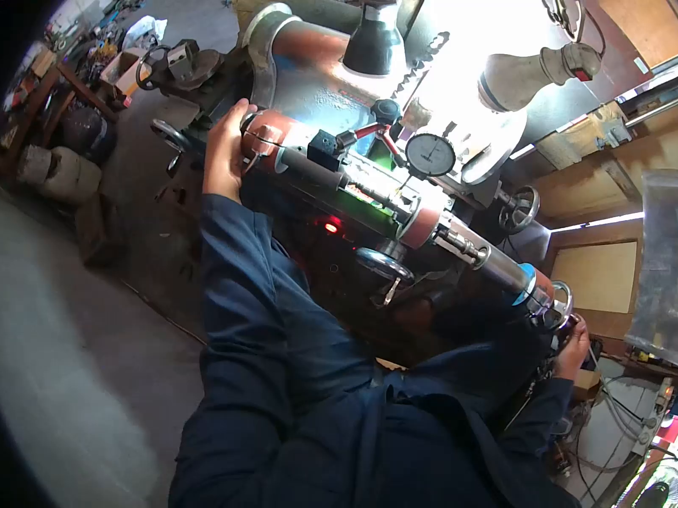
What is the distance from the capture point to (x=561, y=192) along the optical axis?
0.85m

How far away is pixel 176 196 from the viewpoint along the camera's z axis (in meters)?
0.92

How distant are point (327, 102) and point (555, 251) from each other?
4.644 feet

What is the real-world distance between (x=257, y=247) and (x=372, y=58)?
0.949 ft

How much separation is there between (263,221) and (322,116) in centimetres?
26.1

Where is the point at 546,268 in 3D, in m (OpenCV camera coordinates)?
(1.155, 0.079, 1.118)

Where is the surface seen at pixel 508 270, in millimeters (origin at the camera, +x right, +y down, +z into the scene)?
(261, 25, 343)

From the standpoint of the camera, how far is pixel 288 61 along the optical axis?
1.196 ft

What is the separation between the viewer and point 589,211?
78.8 cm

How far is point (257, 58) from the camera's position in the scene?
0.37 meters

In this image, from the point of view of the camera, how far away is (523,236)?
1209 mm

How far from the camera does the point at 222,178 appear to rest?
0.31 meters

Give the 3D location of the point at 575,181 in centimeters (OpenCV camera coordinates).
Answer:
(97.6, -31.9, 72.6)

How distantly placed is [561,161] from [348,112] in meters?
0.64

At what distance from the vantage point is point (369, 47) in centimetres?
24.6

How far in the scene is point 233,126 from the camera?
302mm
